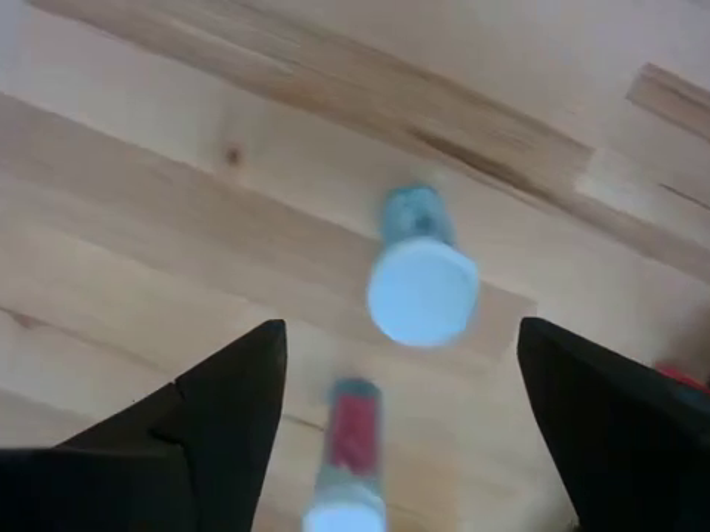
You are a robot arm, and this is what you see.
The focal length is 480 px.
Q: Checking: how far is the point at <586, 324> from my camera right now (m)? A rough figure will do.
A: 0.17 m
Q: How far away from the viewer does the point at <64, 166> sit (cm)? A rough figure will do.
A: 17 cm
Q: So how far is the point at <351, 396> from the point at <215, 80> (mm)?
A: 126 mm
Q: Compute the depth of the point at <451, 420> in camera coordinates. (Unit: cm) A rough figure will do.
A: 20 cm
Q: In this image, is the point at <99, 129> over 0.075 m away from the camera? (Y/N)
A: Y
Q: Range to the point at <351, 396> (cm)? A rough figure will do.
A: 19 cm
